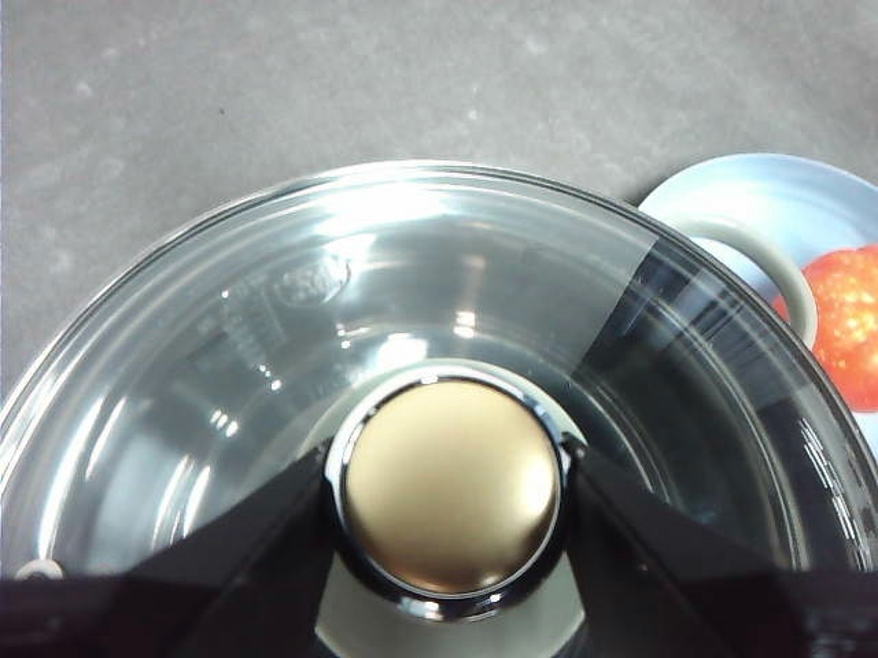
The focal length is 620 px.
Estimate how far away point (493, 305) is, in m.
0.228
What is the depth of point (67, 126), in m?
0.380
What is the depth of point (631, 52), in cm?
42.5
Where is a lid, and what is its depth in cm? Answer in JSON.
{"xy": [236, 348], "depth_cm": 21.1}
